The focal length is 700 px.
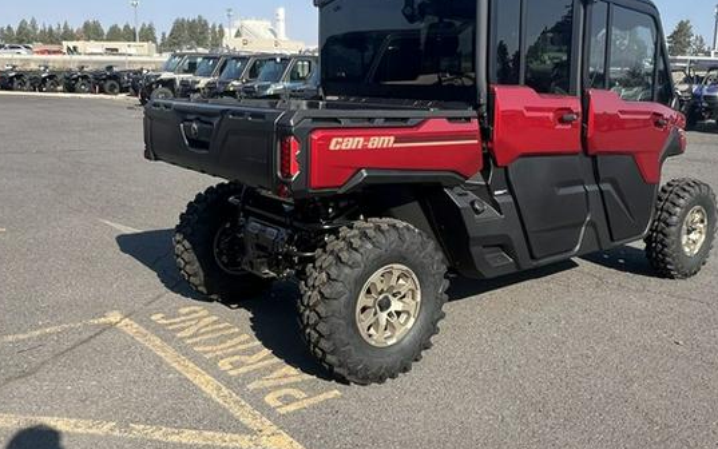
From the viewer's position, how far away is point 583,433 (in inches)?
132

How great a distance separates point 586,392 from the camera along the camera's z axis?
3780 millimetres

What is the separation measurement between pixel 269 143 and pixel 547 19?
213cm

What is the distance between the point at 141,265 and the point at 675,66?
67.7 feet

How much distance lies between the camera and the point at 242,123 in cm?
363

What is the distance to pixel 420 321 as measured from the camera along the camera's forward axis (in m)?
4.03

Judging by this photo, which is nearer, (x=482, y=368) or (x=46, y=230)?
(x=482, y=368)

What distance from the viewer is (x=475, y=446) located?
3.24m

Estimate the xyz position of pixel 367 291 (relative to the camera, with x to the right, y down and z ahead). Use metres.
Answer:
(0.05, 0.37, 3.89)

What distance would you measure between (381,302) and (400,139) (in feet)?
3.05

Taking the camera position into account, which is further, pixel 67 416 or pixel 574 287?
pixel 574 287

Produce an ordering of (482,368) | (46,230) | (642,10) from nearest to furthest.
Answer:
(482,368) < (642,10) < (46,230)

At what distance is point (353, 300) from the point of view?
12.2ft

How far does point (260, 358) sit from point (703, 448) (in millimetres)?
2440

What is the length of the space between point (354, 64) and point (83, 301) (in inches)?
103

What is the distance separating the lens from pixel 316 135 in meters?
3.35

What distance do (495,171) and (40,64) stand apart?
6195cm

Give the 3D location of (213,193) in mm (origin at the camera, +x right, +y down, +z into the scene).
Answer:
(-1033, -224, 5020)

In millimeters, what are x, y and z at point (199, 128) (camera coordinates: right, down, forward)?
(-916, -552, 4073)

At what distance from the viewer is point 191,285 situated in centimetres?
508

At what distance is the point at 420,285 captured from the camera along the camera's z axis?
4.01 metres

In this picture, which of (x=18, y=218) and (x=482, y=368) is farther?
(x=18, y=218)

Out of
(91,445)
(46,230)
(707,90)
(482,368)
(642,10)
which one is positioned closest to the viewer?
(91,445)
